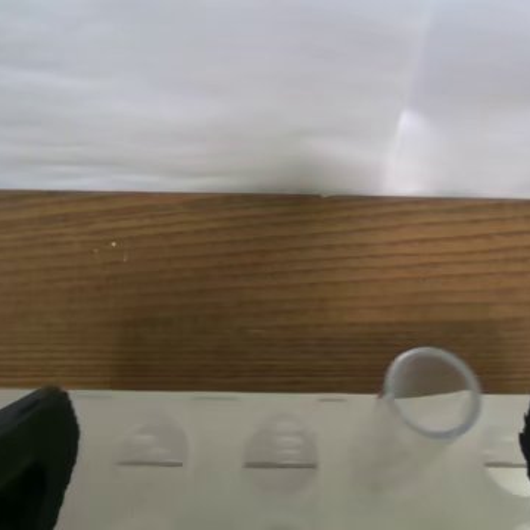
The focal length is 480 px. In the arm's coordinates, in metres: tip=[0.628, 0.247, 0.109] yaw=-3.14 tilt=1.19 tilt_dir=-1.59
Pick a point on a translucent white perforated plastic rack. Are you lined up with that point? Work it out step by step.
Translucent white perforated plastic rack: pixel (200, 461)
Where the gripper would land if lowered vertically: (303, 446)
Offset right in the image ~ -0.025 m
Offset up in the image ~ -0.005 m
Image right, in the arm's axes = (cos(yaw), sin(yaw)) = (cos(-3.14), sin(-3.14)) = (-1.000, -0.002)
Image up, in the arm's axes = (-sin(yaw), cos(yaw)) = (0.002, -1.000)
Move = offset right * image right + offset up * image up = -0.025 * (-1.000, -0.002) + (-0.005) * (0.002, -1.000) = (0.025, 0.005) m
New position = tip + move = (0.628, 0.247) + (0.025, 0.005) = (0.653, 0.252) m
Distance to move = sqrt(0.025**2 + 0.005**2) = 0.025 m
Lined up (within 0.02 m)? 0.025 >= 0.02, so no
